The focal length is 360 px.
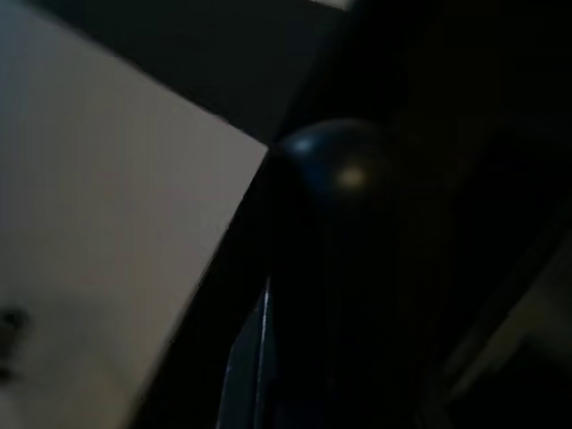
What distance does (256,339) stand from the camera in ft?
0.255

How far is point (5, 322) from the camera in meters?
0.807

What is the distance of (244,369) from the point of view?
0.242ft
